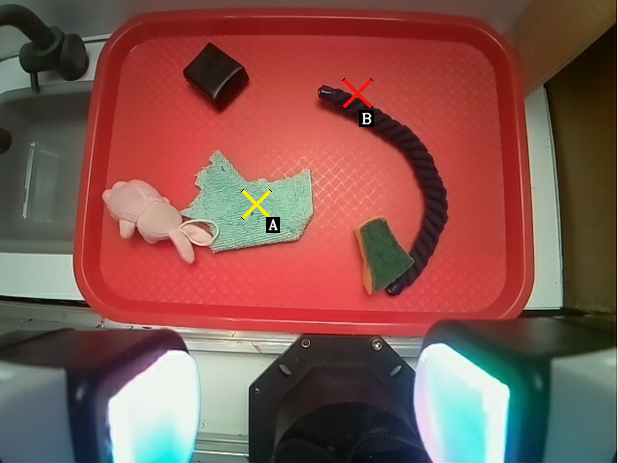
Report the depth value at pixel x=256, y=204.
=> About 286 millimeters.
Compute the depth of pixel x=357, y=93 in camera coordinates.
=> About 298 millimeters.
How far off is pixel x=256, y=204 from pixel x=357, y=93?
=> About 144 millimeters.
